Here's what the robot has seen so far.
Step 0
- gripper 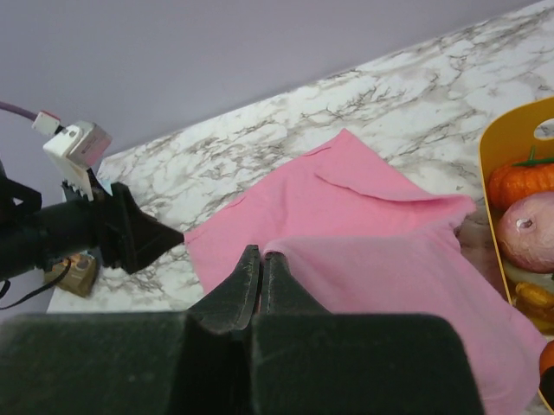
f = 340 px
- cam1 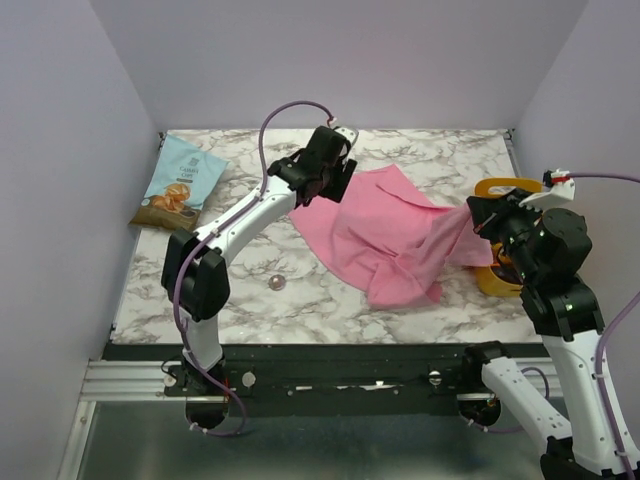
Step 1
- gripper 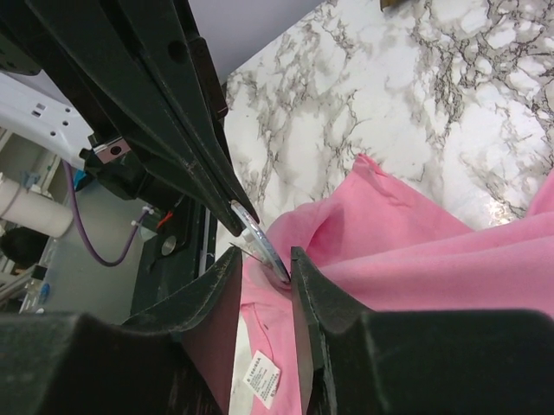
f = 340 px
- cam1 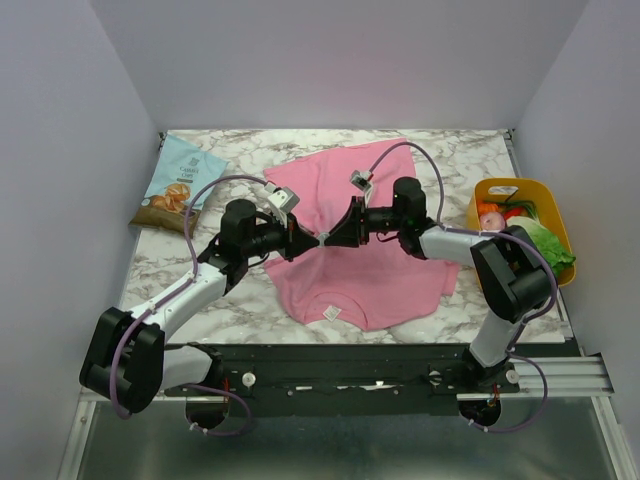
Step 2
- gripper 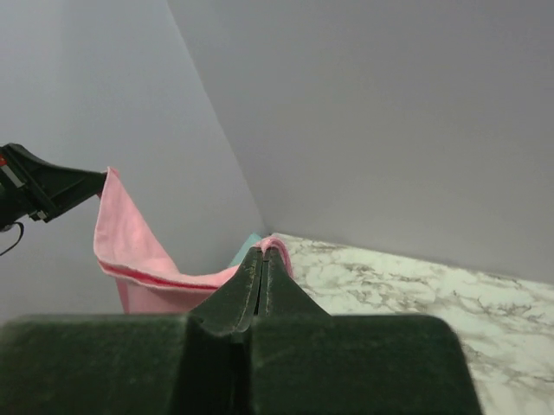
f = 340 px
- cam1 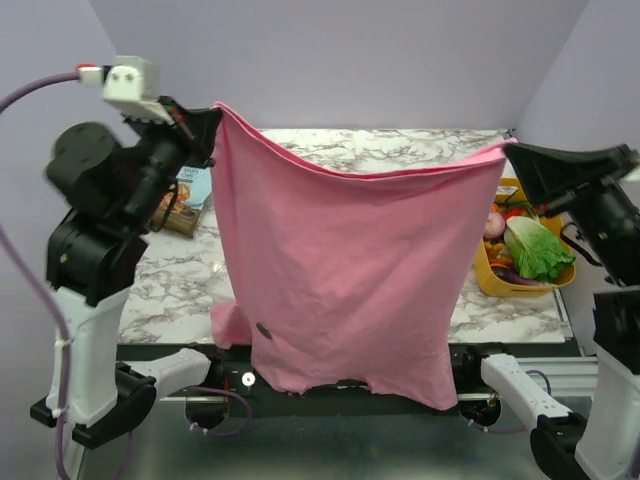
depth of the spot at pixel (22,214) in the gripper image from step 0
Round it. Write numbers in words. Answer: Twelve inches.
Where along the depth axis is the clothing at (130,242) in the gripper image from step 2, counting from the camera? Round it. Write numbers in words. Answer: Fifteen inches.
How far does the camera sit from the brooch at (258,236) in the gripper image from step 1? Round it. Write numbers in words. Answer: Six inches.
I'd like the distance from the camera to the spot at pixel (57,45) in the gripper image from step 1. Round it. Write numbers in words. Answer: Five inches.
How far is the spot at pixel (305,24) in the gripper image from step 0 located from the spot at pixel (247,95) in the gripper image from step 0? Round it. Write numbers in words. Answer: Eight inches.
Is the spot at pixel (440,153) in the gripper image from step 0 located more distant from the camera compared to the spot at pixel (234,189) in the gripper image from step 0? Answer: No.
